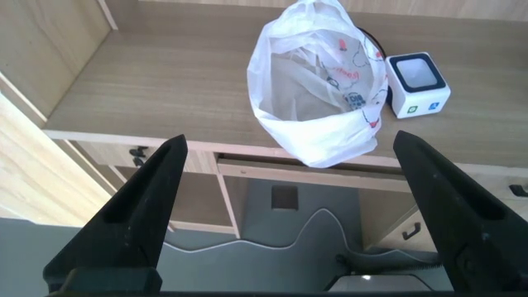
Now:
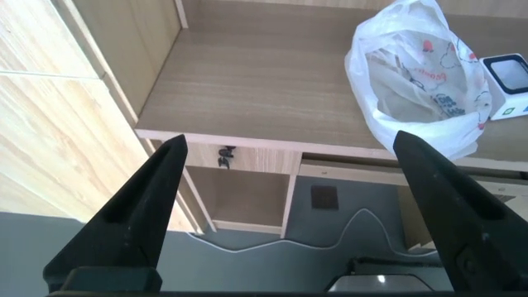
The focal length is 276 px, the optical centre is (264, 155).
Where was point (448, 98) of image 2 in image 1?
[359, 97]
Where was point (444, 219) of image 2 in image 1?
on the gripper
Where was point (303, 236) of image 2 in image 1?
[259, 236]
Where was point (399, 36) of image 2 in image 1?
[316, 35]
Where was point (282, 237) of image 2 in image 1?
[238, 237]
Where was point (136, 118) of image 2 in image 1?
[46, 119]
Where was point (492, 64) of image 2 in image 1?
[398, 63]
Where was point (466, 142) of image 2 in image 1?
[356, 140]
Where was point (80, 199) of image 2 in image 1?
[24, 200]
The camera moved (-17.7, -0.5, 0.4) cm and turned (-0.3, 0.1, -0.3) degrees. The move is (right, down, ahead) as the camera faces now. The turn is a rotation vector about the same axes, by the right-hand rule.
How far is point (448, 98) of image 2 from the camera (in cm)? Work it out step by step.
Match in image 1: (359, 97)
Lens distortion: small
With the camera's turn undone = (359, 97) rotated by (0.3, -0.1, 0.3) degrees = (359, 96)
Disparity in x = 359 - 448 = -89 px
Pixels from centre = 359 - 264 = 95 px
Depth = (focal length · move right - pixels from centre · move ahead) / disparity = (276 · (-17.7) - 95 · 0.4) / (-89) = (-4885.2 - 38) / (-89) = -4923.2 / (-89) = 55.3 cm
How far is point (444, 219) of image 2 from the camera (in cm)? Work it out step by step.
Match in image 1: it moves with the camera, so can't triangulate
Depth ≈ 9.3 cm
